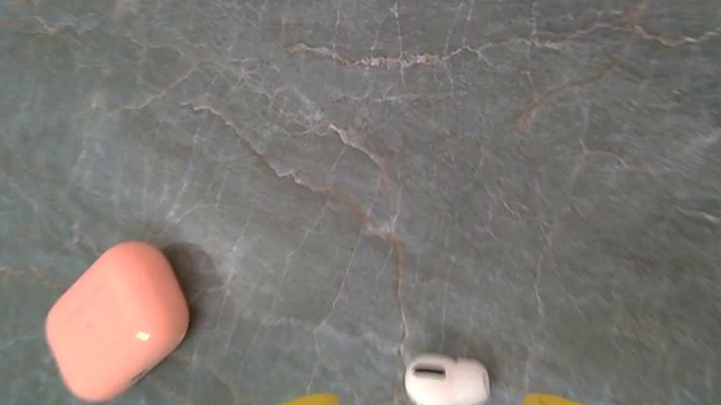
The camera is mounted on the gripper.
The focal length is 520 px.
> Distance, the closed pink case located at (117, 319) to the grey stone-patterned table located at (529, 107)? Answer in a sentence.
The grey stone-patterned table lies at a distance from the closed pink case of about 6.2 inches.
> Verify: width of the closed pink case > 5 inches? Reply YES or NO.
NO
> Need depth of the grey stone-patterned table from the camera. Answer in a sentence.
The range from the camera to the grey stone-patterned table is 5.7 inches.
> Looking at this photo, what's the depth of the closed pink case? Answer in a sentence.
From the look of it, the closed pink case is 7.1 inches from the camera.
